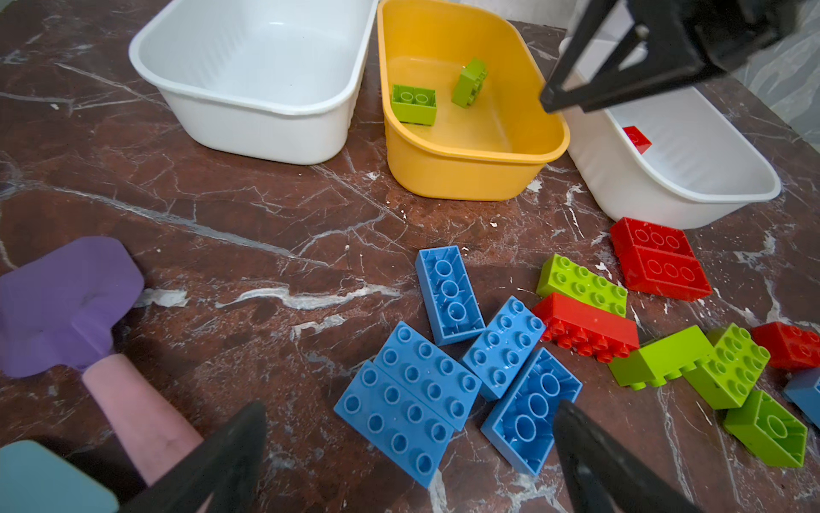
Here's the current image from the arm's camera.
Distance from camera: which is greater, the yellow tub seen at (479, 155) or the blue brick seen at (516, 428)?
The yellow tub.

